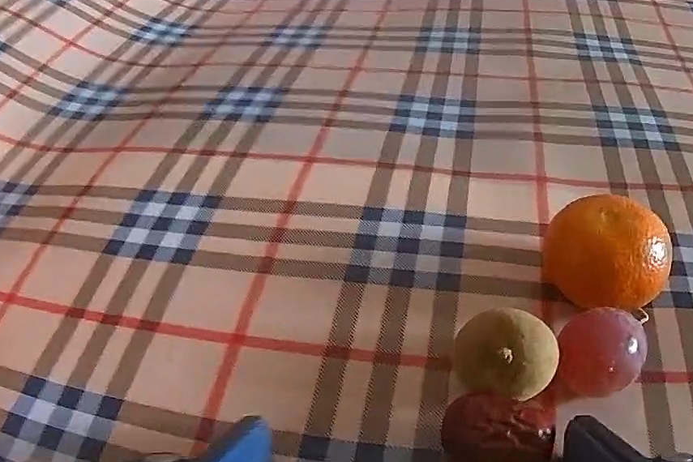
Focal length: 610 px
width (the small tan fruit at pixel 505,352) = 29 mm.
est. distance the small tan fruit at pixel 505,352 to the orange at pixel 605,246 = 51 mm.
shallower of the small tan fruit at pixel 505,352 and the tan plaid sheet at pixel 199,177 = The small tan fruit.
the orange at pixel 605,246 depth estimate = 182 mm.
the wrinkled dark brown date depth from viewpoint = 151 mm.
